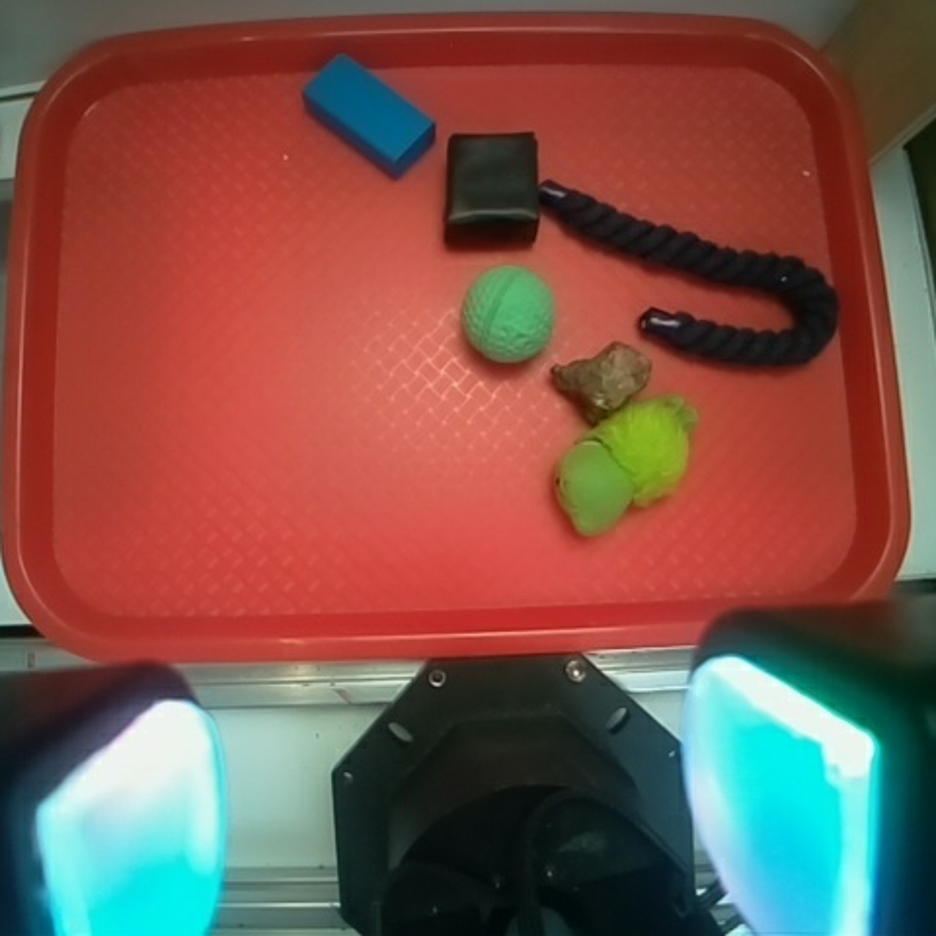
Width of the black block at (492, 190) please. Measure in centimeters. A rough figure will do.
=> 4 cm wide.
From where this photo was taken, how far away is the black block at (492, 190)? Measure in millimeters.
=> Roughly 301 mm from the viewpoint.
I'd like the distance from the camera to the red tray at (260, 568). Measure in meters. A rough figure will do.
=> It's 0.30 m away.
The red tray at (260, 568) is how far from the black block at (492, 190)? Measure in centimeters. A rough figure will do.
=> Roughly 21 cm.
